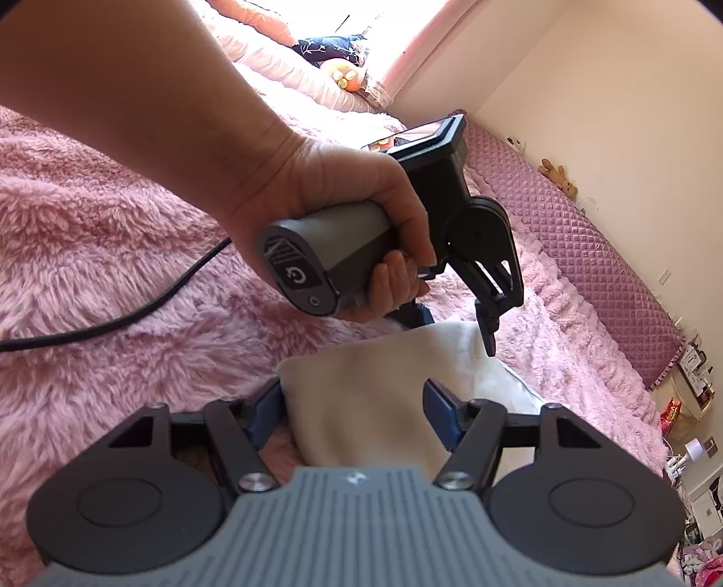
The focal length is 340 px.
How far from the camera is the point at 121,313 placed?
4.48 inches

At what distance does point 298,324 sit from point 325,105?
132.1cm

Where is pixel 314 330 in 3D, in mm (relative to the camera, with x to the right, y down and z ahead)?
(-24, 15, 190)

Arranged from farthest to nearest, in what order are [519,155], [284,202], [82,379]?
[519,155], [284,202], [82,379]

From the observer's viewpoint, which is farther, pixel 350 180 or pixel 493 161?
pixel 493 161

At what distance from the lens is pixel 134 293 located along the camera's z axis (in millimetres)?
125

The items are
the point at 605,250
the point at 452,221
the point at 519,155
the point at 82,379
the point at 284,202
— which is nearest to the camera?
the point at 82,379

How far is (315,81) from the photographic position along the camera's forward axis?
1.123 m

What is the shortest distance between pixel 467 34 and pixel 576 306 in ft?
5.091

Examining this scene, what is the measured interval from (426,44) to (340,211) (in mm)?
1630

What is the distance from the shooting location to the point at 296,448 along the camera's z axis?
5.43 inches

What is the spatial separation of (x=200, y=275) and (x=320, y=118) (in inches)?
35.65

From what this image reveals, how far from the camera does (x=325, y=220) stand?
13.1cm

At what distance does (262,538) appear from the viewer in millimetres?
45

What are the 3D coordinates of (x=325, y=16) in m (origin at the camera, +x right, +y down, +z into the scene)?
(-0.197, -1.788, 1.531)

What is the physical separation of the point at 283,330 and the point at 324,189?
7.6cm

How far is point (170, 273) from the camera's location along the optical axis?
0.147m

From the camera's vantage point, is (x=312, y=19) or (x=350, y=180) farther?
(x=312, y=19)

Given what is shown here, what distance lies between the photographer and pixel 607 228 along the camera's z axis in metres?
1.656

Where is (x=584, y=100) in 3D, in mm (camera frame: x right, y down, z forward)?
(1545, -1385, 1598)

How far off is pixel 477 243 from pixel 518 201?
1.811 meters

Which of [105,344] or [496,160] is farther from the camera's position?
[496,160]

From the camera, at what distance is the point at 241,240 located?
0.479 ft
